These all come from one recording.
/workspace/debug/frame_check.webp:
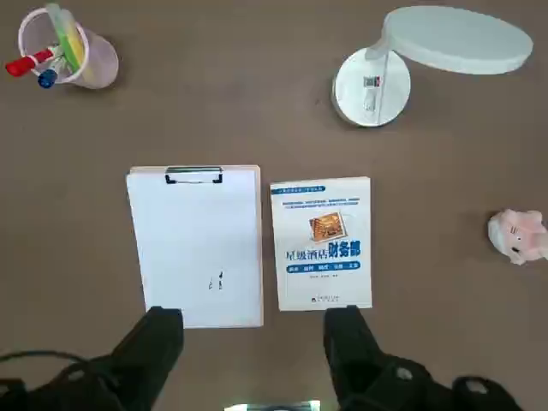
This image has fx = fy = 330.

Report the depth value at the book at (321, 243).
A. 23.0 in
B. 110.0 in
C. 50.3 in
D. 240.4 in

A

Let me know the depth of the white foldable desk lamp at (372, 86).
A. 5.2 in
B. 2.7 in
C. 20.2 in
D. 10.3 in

C

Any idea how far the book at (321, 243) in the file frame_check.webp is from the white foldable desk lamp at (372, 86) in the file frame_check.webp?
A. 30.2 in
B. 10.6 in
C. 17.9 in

B

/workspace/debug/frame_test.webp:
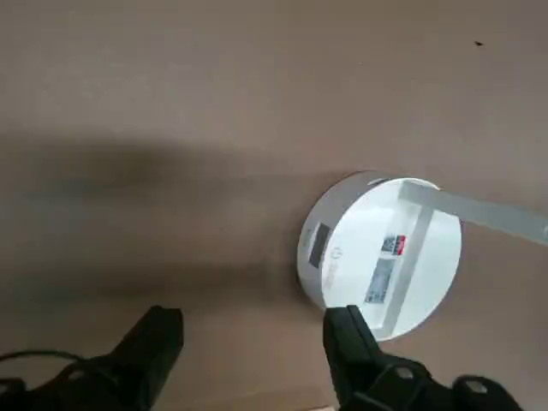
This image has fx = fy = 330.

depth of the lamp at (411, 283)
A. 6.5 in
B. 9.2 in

B

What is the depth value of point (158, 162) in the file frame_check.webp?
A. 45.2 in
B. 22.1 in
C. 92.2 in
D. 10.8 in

B

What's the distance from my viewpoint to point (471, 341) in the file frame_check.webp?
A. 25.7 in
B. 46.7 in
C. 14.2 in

A

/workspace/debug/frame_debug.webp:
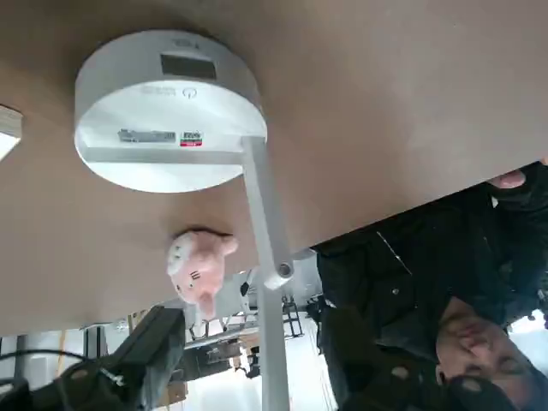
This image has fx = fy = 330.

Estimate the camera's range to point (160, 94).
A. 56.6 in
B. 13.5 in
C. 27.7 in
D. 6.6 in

D

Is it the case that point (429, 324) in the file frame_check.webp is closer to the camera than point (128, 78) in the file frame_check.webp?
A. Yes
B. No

B

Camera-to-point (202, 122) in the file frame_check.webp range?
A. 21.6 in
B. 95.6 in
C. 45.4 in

A

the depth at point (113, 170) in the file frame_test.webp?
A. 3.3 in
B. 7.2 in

B

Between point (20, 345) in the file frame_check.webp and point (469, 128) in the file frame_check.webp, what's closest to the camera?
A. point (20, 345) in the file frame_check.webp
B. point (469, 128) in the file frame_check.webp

B

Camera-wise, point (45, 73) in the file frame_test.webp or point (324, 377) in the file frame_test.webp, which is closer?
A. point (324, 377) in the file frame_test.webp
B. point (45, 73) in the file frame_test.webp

B

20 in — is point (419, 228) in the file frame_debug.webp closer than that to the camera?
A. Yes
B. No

B

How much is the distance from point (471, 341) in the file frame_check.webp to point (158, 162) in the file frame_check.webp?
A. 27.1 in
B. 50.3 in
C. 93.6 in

A

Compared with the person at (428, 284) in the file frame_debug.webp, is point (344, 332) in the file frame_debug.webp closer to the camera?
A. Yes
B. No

A

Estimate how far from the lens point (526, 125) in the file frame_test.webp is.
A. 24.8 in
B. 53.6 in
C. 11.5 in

C

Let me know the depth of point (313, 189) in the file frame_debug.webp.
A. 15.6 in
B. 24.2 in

A

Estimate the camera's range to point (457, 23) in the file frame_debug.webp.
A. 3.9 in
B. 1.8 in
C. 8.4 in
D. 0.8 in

C

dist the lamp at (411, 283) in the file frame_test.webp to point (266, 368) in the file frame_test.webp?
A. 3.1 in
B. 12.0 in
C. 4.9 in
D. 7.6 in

C

